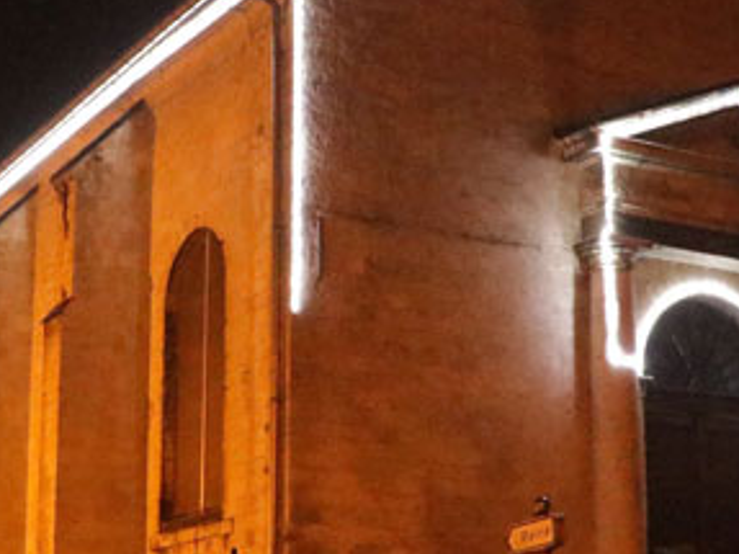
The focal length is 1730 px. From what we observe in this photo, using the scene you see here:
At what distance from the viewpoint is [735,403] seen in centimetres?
2073

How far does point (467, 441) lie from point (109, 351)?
4577 mm

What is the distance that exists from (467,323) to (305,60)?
10.7 feet

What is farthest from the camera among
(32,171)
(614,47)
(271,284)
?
(32,171)

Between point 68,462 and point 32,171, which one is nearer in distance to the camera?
point 68,462

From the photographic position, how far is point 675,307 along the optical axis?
20603 mm

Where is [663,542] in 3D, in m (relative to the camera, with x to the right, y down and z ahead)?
(3.33, 3.01, 19.81)

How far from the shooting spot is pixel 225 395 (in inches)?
735

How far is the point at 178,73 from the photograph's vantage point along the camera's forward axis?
20.4 metres

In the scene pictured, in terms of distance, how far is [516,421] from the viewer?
60.8 ft

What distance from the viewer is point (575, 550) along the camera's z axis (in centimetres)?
1850

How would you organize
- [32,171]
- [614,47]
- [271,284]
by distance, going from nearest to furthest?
[271,284]
[614,47]
[32,171]

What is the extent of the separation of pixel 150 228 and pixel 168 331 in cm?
153

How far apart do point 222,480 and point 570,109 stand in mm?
5794

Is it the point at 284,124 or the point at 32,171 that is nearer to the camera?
the point at 284,124

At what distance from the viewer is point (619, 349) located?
744 inches

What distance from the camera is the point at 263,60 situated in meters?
18.1

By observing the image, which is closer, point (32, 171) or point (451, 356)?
point (451, 356)

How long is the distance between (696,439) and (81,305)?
7.33 m

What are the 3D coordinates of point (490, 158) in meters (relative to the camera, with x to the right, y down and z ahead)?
(1.33, -1.31, 19.06)

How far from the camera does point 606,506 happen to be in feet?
60.8

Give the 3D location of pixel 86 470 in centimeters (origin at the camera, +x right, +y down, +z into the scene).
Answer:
(-323, 220, 1965)

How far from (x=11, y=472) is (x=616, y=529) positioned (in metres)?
9.04
